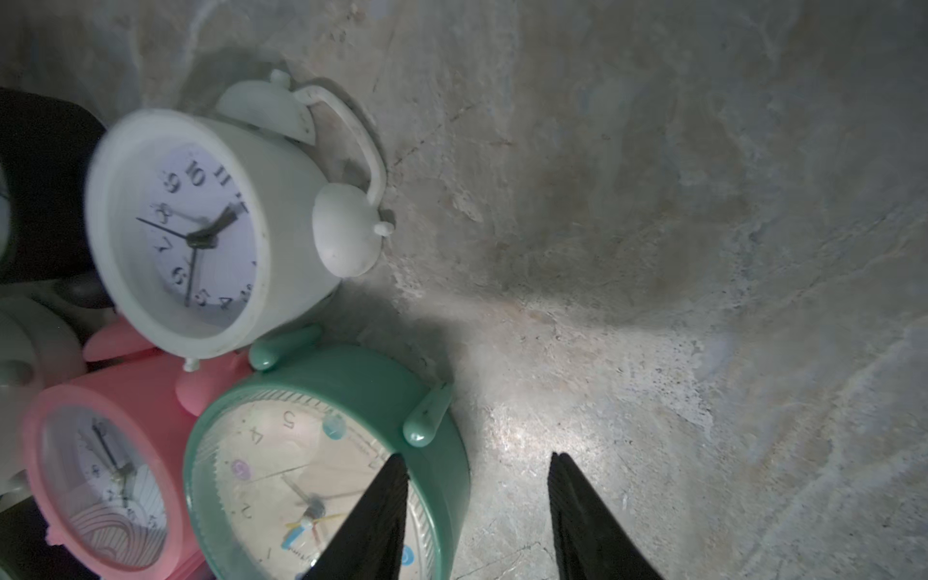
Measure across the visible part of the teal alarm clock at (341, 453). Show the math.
Physical span: about 12.5 cm
Edge pixels: (185, 453), (465, 453)
Apparent span = 465 - 185 = 280 px
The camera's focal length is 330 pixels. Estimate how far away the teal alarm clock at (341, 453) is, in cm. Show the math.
Distance from the camera = focal length * physical span / apparent span = 330 * 12.5 / 280 = 14.7 cm
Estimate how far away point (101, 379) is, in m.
0.151
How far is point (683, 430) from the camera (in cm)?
13.5
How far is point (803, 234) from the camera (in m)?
0.114
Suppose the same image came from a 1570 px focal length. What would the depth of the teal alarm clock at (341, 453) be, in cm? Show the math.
Distance from the camera = focal length * physical span / apparent span = 1570 * 12.5 / 280 = 70.1 cm
